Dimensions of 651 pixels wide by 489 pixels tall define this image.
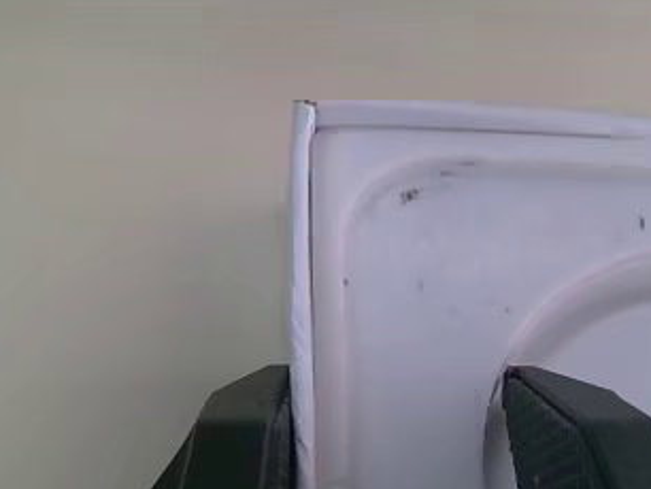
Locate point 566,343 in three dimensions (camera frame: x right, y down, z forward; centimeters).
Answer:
(3.2, 1.3, 11.1)

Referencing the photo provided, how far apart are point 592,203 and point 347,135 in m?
0.034

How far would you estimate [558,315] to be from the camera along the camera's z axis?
109mm

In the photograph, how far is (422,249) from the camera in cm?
10.8

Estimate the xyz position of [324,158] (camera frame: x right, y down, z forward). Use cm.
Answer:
(0.0, -1.1, 10.9)

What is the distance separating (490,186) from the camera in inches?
4.44

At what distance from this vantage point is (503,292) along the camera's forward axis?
4.21 inches

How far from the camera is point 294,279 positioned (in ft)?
0.334

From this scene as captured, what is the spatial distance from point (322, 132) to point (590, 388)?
47 millimetres

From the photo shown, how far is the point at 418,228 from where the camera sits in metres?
0.109

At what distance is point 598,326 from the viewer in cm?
11.3

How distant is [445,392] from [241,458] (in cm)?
3.6

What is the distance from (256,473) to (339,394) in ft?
0.091

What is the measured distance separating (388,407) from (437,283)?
0.018 meters

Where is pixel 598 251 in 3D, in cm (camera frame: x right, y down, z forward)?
(3.6, 0.1, 11.1)

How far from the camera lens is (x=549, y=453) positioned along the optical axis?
80 millimetres

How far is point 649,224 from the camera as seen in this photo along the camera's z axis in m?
0.114
